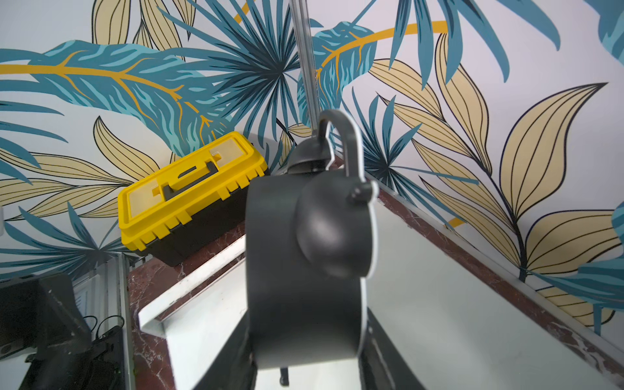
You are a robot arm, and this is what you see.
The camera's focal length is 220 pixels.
1. How far is the surface at (x=214, y=357) from me, looking through this camera?
15.1 centimetres
2. Compare the depth of the surface at (x=66, y=305) and the surface at (x=471, y=307). Which is farther?
the surface at (x=66, y=305)
3. What is the Euclidean distance between the surface at (x=471, y=307) and the surface at (x=171, y=256)?
62.1 centimetres
4. Of the surface at (x=507, y=162) and the surface at (x=276, y=41), which one is farther from the camera?
the surface at (x=276, y=41)
